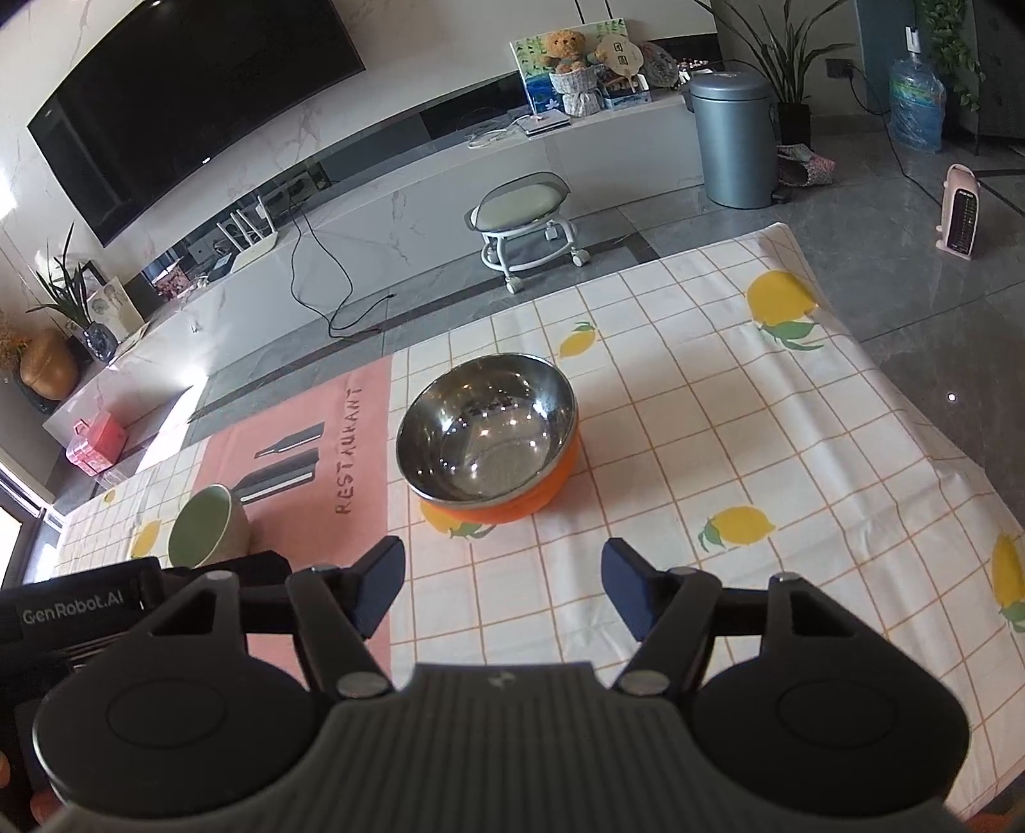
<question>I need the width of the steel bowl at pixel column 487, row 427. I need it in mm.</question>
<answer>121 mm</answer>
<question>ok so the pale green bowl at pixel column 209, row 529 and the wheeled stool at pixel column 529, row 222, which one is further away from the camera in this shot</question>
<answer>the wheeled stool</answer>
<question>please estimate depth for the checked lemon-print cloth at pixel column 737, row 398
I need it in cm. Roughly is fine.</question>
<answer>34 cm</answer>
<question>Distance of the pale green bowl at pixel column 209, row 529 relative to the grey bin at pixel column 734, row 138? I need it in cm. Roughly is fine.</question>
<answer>142 cm</answer>
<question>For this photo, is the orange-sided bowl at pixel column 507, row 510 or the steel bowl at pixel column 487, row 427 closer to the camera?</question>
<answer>the orange-sided bowl</answer>
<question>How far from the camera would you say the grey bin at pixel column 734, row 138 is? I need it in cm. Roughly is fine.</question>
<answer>101 cm</answer>
